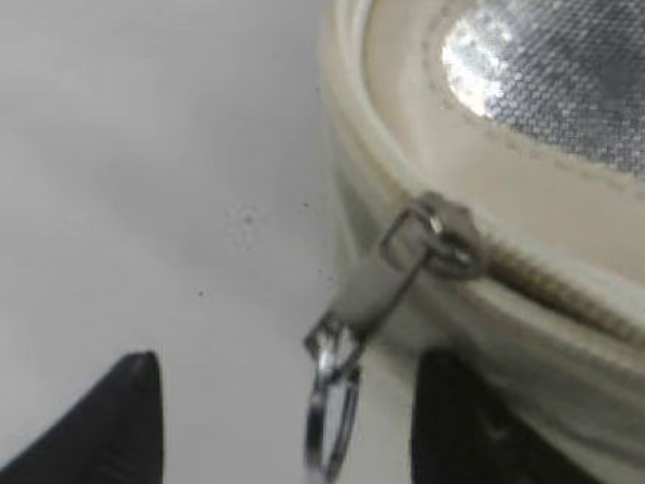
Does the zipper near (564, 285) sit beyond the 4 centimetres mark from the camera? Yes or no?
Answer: yes
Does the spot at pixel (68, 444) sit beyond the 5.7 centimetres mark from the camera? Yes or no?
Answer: yes
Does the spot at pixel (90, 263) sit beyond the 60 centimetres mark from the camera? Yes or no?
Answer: no
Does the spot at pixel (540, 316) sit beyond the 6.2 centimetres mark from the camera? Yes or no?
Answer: yes
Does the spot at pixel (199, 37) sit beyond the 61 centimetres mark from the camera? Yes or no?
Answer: no
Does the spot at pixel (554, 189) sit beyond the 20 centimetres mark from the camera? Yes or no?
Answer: no
